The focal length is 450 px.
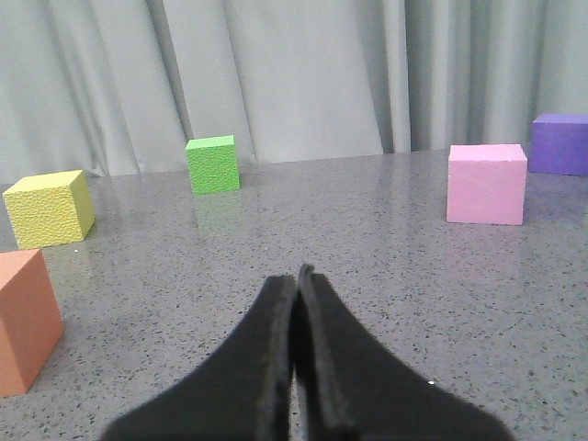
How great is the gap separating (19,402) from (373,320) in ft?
0.673

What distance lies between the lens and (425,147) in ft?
2.350

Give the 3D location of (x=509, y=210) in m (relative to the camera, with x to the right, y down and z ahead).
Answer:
(0.188, 0.009, 0.398)

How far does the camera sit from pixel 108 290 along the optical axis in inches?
13.94

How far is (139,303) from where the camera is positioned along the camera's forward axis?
0.331 m

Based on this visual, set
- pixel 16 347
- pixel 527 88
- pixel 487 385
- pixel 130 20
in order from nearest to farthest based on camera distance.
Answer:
pixel 487 385 < pixel 16 347 < pixel 130 20 < pixel 527 88

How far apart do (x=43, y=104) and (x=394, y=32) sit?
527 millimetres

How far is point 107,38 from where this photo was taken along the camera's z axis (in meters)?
0.640

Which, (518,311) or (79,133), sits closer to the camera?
(518,311)

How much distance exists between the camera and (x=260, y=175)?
0.641 meters

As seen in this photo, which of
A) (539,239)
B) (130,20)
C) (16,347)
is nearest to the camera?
(16,347)

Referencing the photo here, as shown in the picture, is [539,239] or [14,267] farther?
[539,239]

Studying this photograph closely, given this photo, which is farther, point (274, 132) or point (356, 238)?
point (274, 132)

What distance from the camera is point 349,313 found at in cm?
9.5

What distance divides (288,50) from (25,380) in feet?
1.759

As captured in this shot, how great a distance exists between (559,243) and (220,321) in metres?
0.271

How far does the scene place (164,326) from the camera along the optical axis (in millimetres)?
300

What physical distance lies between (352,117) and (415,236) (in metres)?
0.322

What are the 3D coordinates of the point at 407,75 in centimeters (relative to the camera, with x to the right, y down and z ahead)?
(16.8, -18.5, 67.3)

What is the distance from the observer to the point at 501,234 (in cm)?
38.7

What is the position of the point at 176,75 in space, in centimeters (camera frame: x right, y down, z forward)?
(-17.6, -18.6, 67.6)

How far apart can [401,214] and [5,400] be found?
1.136ft

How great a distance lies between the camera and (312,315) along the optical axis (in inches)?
3.69
